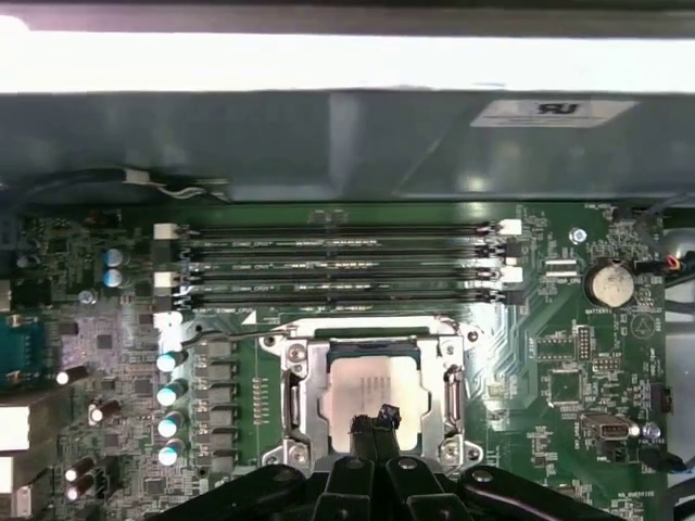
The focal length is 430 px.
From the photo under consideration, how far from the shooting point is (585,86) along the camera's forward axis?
2.07 inches

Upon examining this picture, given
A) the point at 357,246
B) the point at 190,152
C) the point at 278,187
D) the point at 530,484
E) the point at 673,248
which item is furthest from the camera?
the point at 673,248

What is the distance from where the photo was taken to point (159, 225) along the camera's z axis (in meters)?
0.180

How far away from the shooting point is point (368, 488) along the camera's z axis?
9.7cm

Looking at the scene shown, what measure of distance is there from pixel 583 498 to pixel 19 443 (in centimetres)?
25.1

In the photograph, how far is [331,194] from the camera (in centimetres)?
19.0

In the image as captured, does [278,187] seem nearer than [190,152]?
No

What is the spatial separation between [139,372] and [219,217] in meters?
0.081

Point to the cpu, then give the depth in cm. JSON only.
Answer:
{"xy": [368, 385], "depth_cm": 19.4}

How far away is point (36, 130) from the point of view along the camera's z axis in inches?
4.17

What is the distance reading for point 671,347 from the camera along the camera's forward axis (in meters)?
0.224

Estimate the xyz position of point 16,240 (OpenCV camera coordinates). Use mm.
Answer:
(-146, -12, 189)

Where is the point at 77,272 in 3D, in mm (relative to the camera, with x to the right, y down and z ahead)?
(-124, 3, 196)

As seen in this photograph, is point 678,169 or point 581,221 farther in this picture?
point 581,221

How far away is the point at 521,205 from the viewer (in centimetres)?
20.6

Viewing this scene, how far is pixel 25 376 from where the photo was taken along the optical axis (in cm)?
19.1

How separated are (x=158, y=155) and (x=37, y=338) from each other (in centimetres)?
12.1

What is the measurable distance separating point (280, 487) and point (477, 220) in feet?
0.483
